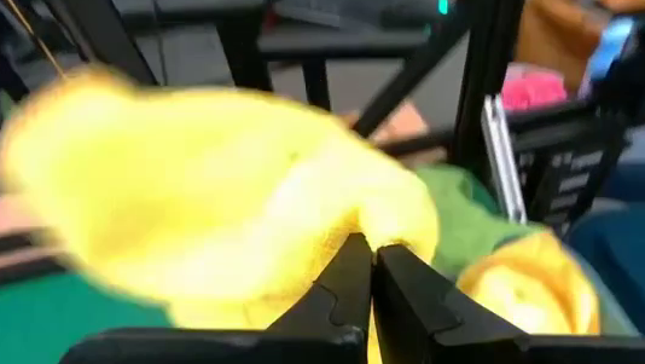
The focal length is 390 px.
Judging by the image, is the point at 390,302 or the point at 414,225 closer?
the point at 390,302

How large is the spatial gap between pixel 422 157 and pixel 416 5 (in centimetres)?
33.9

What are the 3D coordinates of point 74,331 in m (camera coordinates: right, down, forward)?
(-0.262, 0.158, 0.407)

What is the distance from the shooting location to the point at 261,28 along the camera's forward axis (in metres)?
0.699

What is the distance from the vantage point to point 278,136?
125 millimetres

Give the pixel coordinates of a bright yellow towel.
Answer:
(213, 189)

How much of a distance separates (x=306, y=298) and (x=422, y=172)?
41.2 cm

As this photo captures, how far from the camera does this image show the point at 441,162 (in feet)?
1.652

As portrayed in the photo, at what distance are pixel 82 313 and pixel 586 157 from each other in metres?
0.655

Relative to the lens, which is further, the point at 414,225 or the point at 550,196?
the point at 550,196

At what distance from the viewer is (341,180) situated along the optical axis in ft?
0.387

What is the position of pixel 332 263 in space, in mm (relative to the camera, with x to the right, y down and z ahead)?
(2, 18, 85)

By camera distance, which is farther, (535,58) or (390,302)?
(535,58)

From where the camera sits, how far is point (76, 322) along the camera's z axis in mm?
415

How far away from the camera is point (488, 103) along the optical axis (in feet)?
1.430

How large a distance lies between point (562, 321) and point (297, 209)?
232 millimetres

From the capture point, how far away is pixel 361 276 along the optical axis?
0.255ft

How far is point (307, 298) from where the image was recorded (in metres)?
0.069
